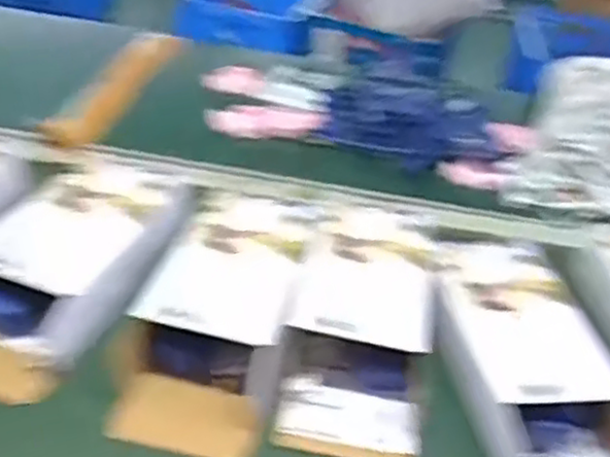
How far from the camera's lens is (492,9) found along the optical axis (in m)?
2.523

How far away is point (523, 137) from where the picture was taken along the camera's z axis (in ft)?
2.929

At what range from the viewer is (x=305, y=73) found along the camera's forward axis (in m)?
1.027

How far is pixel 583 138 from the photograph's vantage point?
2.674 ft

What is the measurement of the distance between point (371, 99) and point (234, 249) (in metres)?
0.386

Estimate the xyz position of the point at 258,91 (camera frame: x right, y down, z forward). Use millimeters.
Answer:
(-61, -179, 972)

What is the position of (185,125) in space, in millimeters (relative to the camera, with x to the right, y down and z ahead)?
(-138, -120, 869)

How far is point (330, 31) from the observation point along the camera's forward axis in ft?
7.105

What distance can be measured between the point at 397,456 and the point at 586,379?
147 millimetres

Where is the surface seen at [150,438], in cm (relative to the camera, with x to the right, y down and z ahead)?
(-10.5, 14.4, 50.6)

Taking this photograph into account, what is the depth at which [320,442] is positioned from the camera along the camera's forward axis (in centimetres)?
50.5

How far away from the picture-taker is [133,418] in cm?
51.2

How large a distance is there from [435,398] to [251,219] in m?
0.217

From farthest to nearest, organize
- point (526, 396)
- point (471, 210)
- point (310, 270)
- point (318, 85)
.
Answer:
point (318, 85)
point (471, 210)
point (310, 270)
point (526, 396)

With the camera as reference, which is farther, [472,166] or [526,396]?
[472,166]

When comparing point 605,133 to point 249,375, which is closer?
point 249,375

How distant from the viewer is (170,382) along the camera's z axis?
0.524 metres

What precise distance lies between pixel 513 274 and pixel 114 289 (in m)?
0.323

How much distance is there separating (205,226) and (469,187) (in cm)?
33.8

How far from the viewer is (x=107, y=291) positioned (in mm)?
556

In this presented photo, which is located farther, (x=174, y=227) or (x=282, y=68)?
(x=282, y=68)

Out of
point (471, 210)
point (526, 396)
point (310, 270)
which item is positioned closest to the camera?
point (526, 396)

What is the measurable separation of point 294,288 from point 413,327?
0.096 meters
